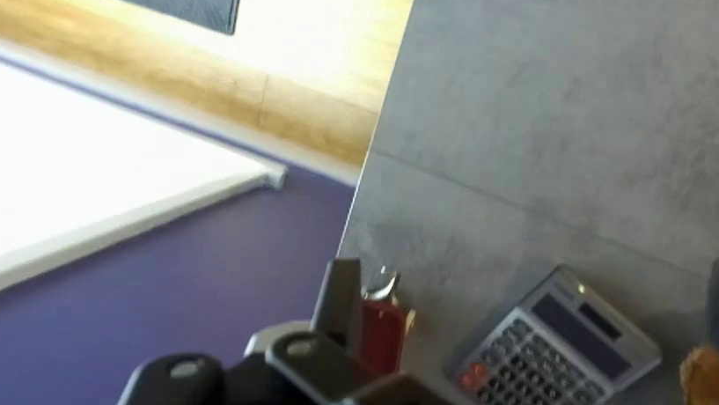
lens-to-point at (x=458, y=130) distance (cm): 48.9
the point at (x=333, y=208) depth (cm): 116.0
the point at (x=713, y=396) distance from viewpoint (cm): 41.9
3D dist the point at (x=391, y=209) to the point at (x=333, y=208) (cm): 64.3
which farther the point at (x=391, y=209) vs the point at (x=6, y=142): point at (x=6, y=142)
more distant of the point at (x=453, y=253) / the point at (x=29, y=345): point at (x=29, y=345)
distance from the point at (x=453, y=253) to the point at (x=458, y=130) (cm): 9.7
